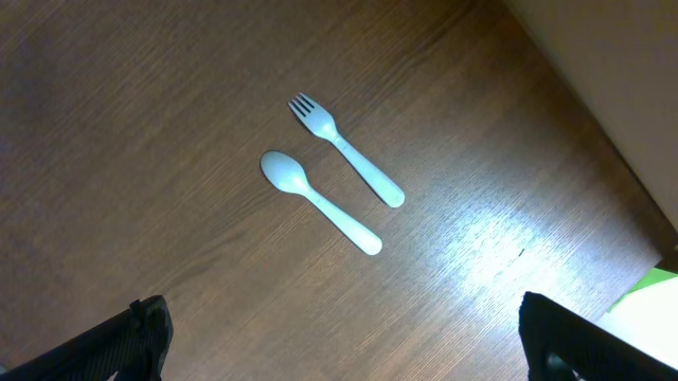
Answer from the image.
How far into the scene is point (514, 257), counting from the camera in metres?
0.403
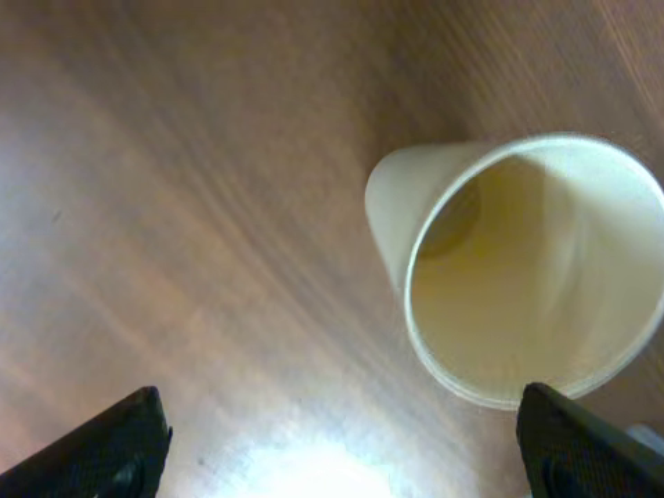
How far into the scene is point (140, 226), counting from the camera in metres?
0.296
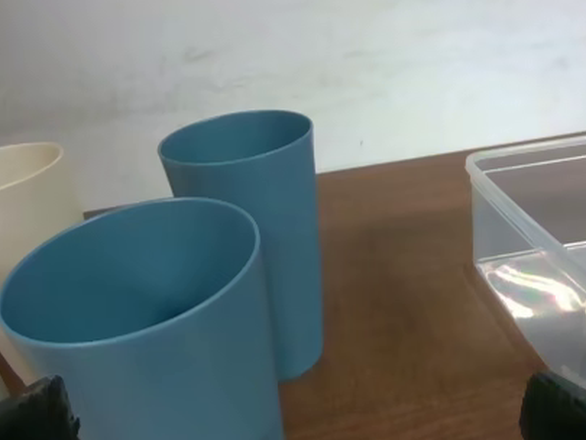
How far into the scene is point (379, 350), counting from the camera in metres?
0.337
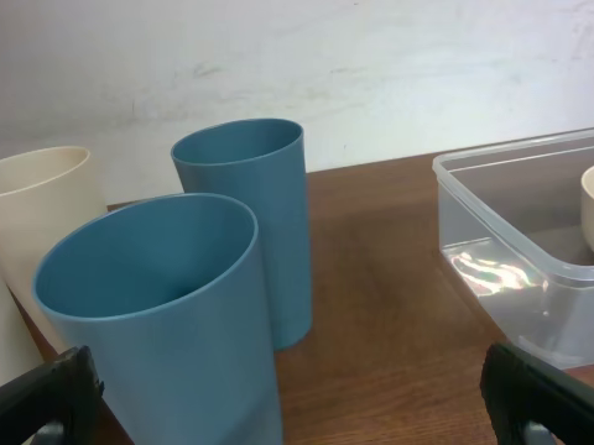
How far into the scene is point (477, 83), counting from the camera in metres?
0.610
